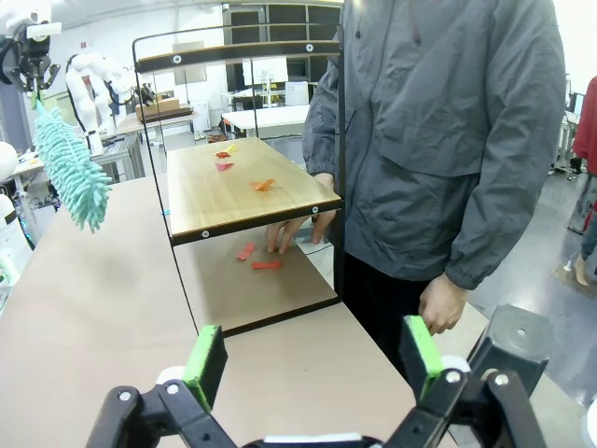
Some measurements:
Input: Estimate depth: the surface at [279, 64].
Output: The depth of the surface at [279, 64] is 5.15 metres.
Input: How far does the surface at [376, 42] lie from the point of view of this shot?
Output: Looking through the camera, the surface at [376, 42] is about 0.48 metres away.
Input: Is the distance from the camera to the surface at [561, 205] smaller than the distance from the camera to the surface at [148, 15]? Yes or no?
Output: Yes.
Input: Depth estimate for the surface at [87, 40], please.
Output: Measured from the camera, the surface at [87, 40] is 4.43 metres away.
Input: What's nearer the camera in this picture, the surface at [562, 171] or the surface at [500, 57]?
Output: Of the two, the surface at [562, 171] and the surface at [500, 57], the one nearest the camera is the surface at [500, 57].
